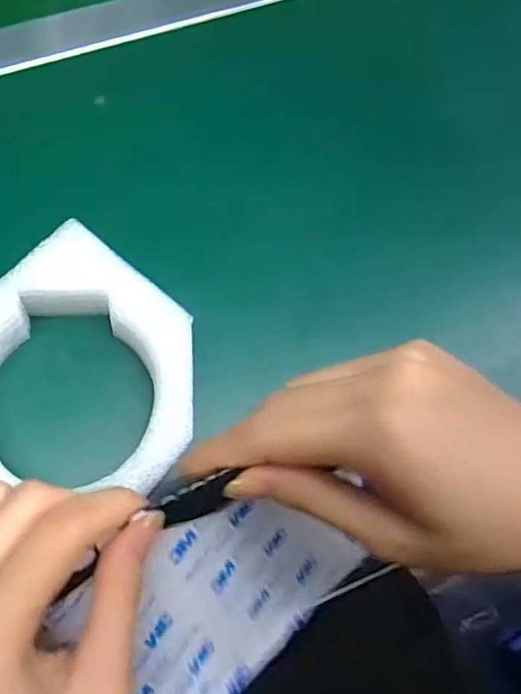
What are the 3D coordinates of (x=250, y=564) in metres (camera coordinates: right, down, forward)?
(-0.007, 0.086, 0.238)

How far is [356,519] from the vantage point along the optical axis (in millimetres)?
184

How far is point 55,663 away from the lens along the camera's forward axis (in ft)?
0.517

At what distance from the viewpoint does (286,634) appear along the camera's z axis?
0.258m

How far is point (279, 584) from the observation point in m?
0.252

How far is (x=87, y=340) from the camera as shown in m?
0.291

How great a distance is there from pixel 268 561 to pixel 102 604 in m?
0.091

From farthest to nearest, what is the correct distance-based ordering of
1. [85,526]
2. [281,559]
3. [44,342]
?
[44,342], [281,559], [85,526]

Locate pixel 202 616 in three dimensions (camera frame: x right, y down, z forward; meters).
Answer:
(-0.025, 0.101, 0.224)

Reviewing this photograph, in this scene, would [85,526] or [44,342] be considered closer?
[85,526]

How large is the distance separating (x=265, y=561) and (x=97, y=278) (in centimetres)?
14.5

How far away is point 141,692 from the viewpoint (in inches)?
8.23

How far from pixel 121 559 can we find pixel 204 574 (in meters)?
0.053

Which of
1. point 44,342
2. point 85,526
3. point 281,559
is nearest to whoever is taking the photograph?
point 85,526

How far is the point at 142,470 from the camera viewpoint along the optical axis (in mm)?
242

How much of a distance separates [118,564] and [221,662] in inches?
3.44

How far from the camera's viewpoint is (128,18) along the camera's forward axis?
0.405m

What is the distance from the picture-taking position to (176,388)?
0.847ft

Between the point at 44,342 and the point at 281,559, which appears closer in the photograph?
the point at 281,559

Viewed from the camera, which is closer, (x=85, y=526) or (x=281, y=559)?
(x=85, y=526)

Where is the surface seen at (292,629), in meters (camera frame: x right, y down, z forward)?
(0.009, 0.119, 0.259)

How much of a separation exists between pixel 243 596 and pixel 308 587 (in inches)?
1.38

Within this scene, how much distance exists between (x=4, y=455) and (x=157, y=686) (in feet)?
0.400
